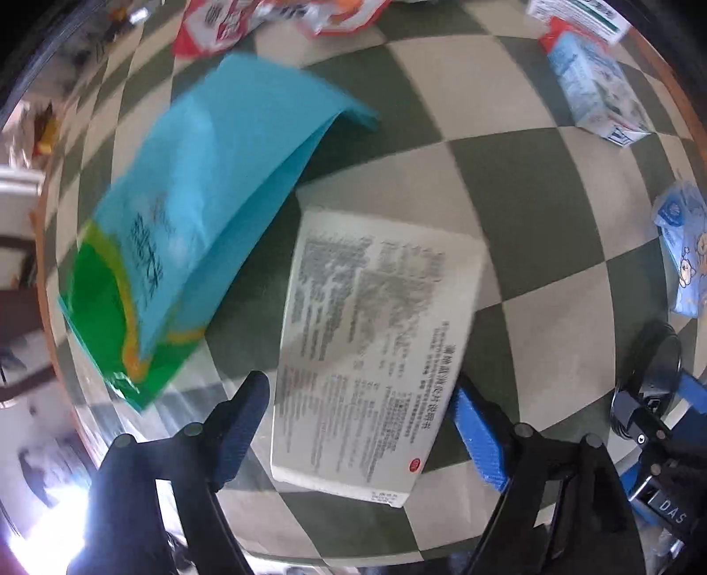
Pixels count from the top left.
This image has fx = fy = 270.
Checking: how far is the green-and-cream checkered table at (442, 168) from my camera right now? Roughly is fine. 11 cm
